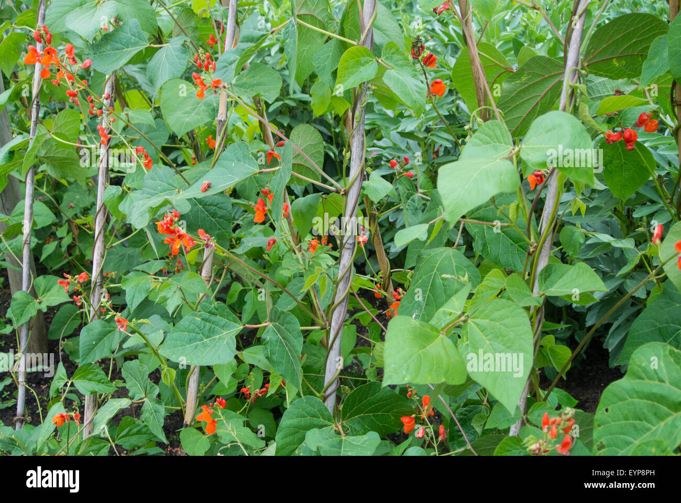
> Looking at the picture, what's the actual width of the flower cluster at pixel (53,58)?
0.063 m
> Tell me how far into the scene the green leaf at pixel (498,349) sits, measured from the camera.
0.627 m
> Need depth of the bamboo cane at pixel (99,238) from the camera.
1.113 m
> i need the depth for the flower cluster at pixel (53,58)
0.961 m
